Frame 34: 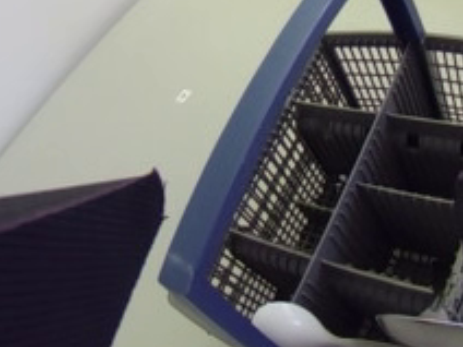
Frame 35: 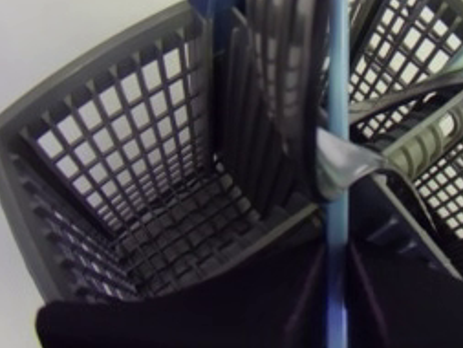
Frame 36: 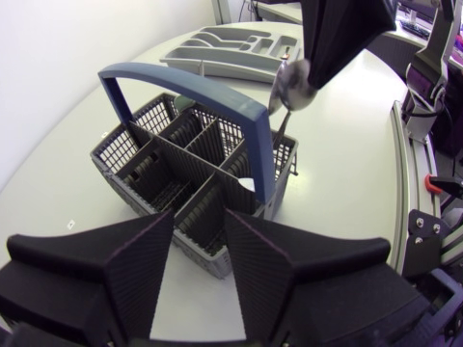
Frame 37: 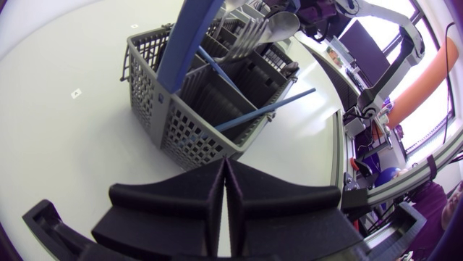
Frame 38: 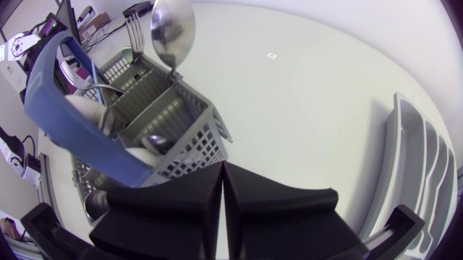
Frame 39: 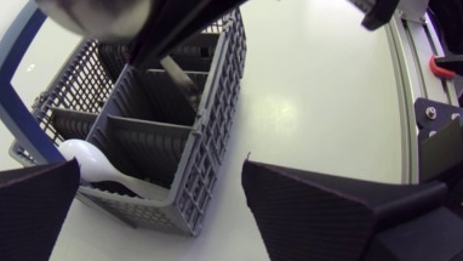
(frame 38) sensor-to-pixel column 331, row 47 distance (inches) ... 12
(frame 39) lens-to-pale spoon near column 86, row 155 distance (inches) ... 7
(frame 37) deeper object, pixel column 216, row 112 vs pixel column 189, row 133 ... pixel column 216, row 112
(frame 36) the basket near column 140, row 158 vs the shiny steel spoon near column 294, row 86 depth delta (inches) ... 5
